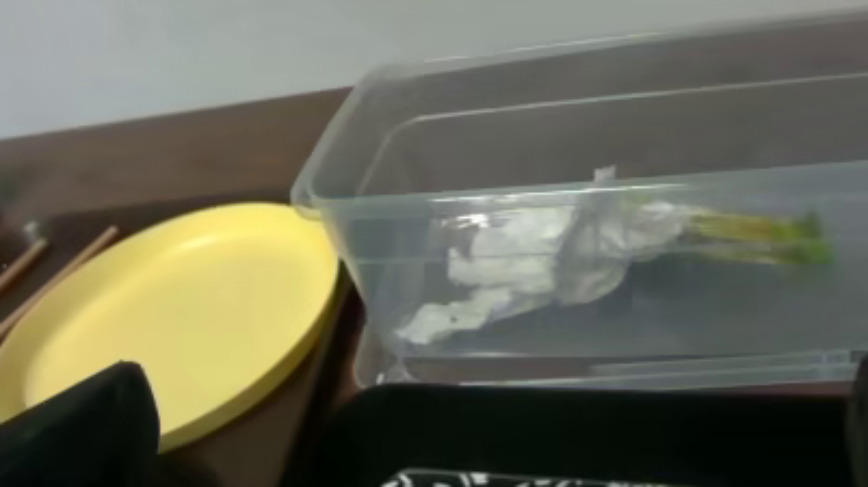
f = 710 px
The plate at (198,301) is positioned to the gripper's left.
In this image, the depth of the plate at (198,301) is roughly 40.2 cm.
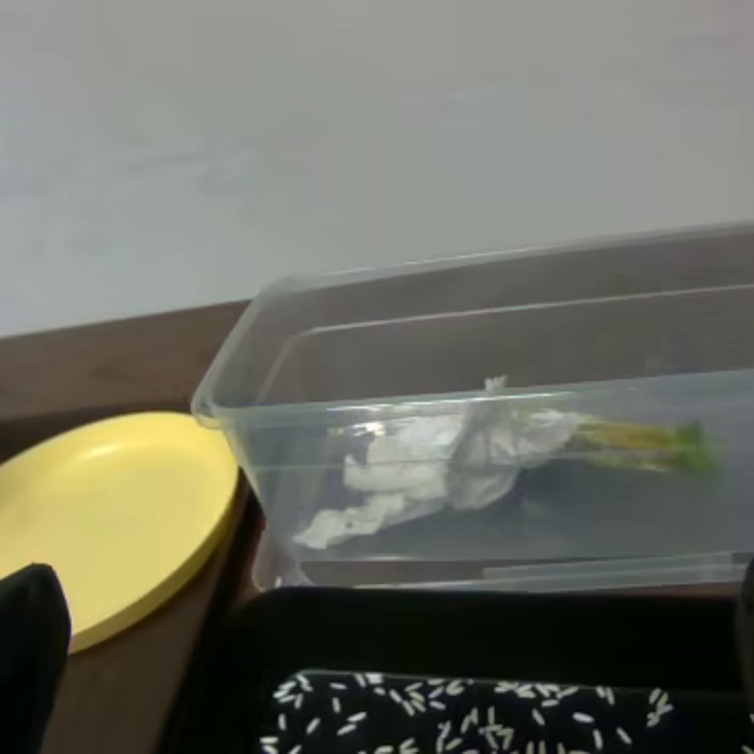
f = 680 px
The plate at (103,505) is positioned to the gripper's left.
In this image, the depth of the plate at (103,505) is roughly 40.3 cm.
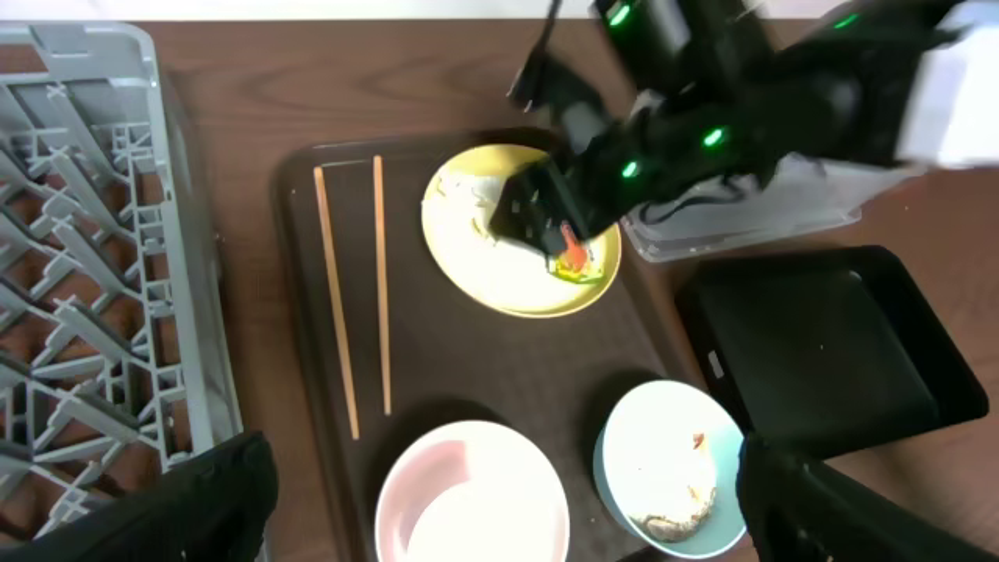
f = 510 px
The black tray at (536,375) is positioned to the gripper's right.
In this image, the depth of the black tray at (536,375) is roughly 41.1 cm.
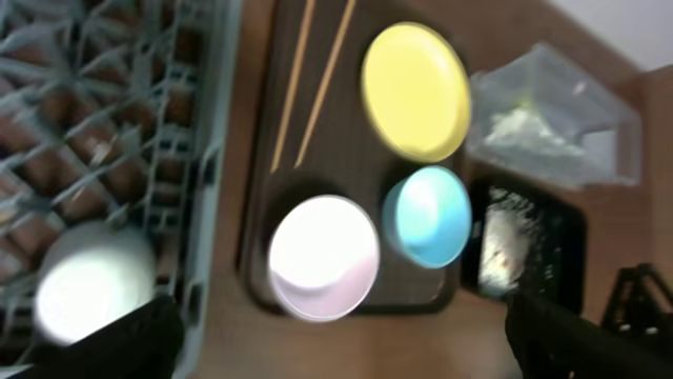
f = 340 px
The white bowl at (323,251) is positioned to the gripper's left.
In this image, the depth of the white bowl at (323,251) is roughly 37.8 cm.
